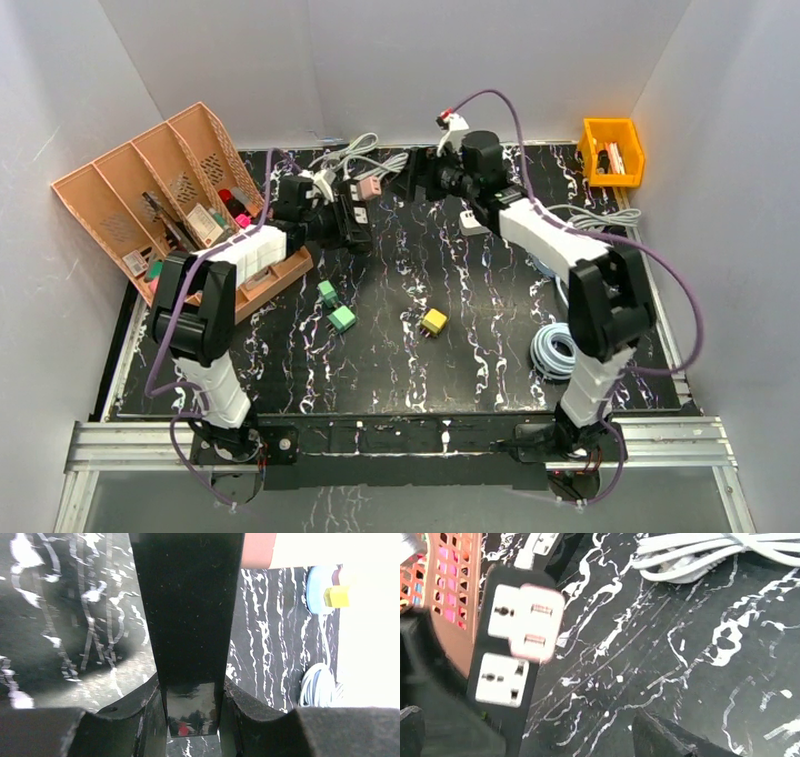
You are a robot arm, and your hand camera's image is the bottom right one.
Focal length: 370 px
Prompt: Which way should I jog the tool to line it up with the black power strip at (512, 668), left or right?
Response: left

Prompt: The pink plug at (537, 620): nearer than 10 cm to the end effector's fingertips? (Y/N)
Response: Y

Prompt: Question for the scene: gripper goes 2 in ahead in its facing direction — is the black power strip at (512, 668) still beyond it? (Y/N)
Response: Y

